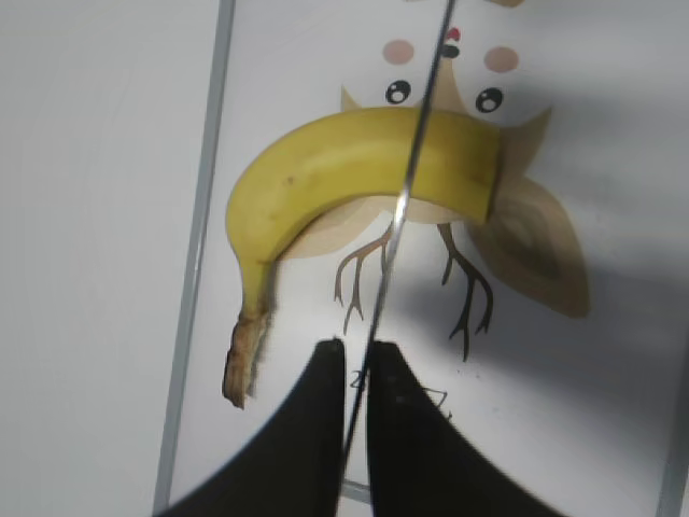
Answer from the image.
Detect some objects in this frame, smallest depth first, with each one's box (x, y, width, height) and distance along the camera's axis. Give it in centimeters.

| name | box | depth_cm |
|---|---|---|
| yellow banana | [223, 108, 277, 300] | 20.7 |
| white cartoon placemat | [172, 0, 517, 517] | 21.5 |

